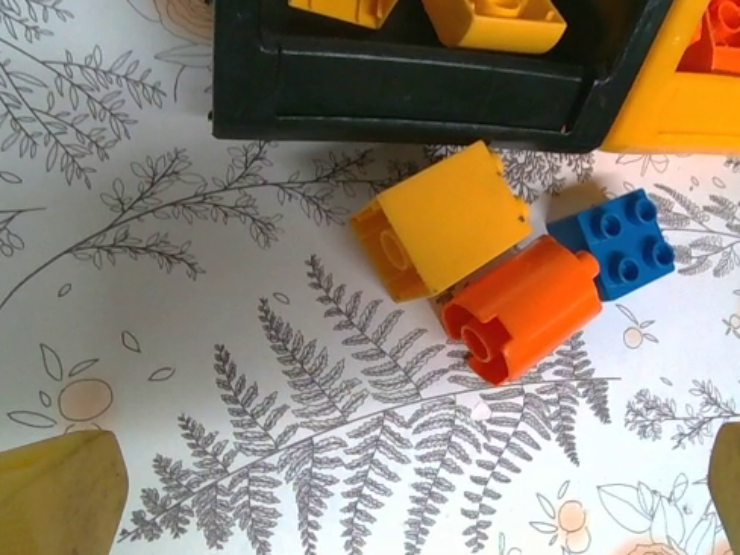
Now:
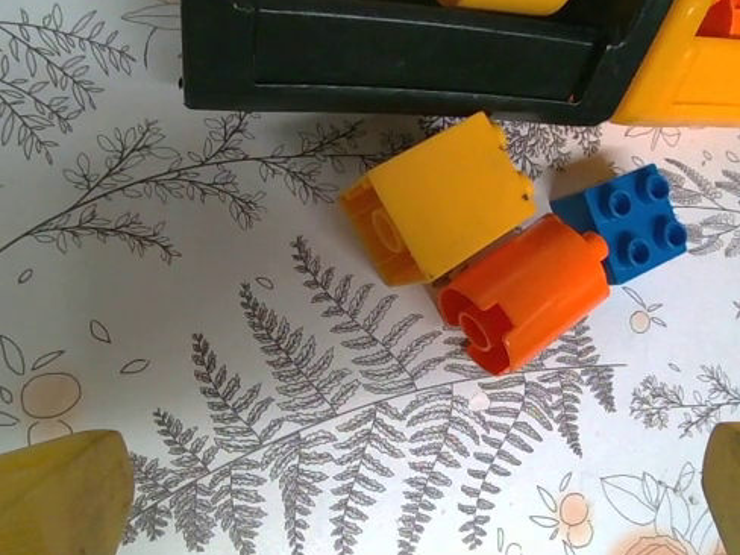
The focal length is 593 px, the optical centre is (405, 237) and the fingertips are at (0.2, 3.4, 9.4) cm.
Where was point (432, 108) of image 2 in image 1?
[436, 137]
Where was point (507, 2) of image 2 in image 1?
[503, 42]
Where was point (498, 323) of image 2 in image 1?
[497, 335]
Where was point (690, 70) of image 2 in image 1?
[673, 102]
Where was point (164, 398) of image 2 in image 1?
[188, 403]
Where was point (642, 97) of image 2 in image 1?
[628, 127]
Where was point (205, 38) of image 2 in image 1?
[233, 76]
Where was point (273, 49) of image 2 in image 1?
[294, 85]
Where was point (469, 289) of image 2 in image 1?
[471, 303]
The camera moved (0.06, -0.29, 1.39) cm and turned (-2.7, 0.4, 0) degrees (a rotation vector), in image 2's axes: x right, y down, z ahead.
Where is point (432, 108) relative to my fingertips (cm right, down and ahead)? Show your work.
Match in image 1: (436, 137)
Lens distortion: small
Without the rotation = (436, 137) rotated by (2.7, -0.4, 0) degrees = (432, 108)
Shift in x = 432 − 432 = 0 px, too small to triangulate
Depth by eye ≈ 15.8 cm
Right of the camera = (x − centre x) × depth ÷ focal length = (432 − 405) × 15.8 ÷ 593 = 0.7 cm
Down from the camera = (y − centre y) × depth ÷ focal length = (108 − 237) × 15.8 ÷ 593 = -3.4 cm
From the fingertips = (right, down, depth) − fingertips = (0.7, -3.4, 15.8) − (0.2, 3.4, 9.4) = (0.5, -6.8, 6.4) cm
If I closed now, would that point be between the fingertips? no
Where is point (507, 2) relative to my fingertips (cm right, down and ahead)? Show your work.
Match in image 1: (503, 42)
Lens distortion: small
Without the rotation = (503, 42) rotated by (2.7, -0.4, 0) degrees = (500, 11)
Shift in y = 11 − 2 = 9 px, too small to triangulate
Depth by eye ≈ 16.0 cm
Right of the camera = (x − centre x) × depth ÷ focal length = (507 − 405) × 16.0 ÷ 593 = 2.8 cm
Down from the camera = (y − centre y) × depth ÷ focal length = (2 − 237) × 16.0 ÷ 593 = -6.3 cm
From the fingertips = (right, down, depth) − fingertips = (2.8, -6.3, 16.0) − (0.2, 3.4, 9.4) = (2.6, -9.7, 6.6) cm
If I closed now, would that point be between the fingertips? no
